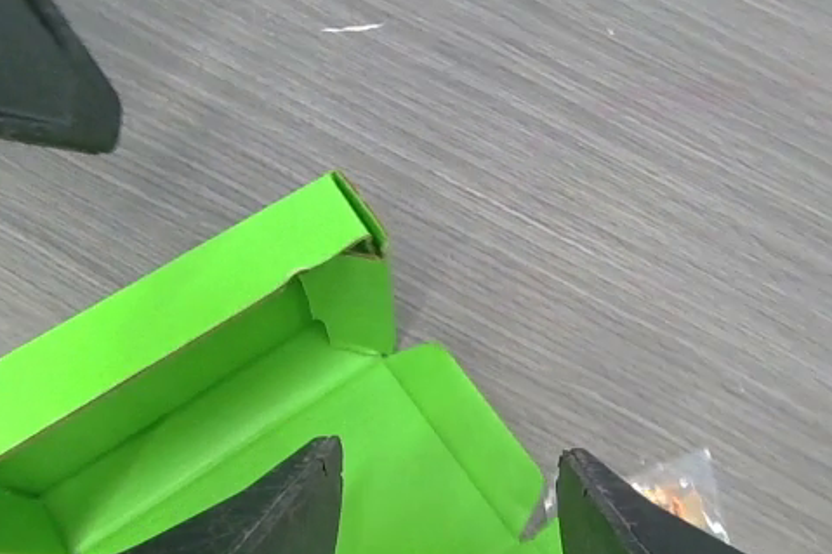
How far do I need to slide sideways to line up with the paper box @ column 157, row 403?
About 9.3 cm to the left.
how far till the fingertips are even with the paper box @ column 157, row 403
Still 4.8 cm.
